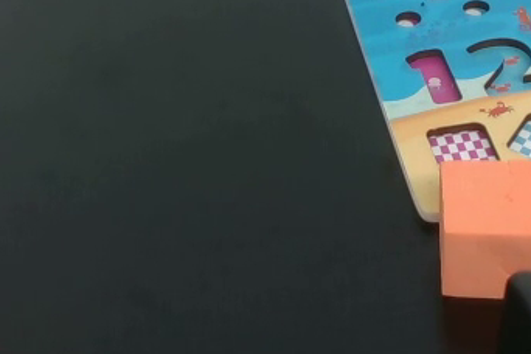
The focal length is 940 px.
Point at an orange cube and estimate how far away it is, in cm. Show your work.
Pixel: (494, 210)
Endpoints: (495, 162), (495, 297)
Span in pixels = 297 - 162 = 135 px
Physical span ≈ 4.7 cm
Distance from the camera = focal length × physical span / span in pixels = 940 × 4.7 / 135 = 32.7 cm
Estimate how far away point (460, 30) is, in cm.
44.7
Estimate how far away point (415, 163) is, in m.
0.383
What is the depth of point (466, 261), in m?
0.324
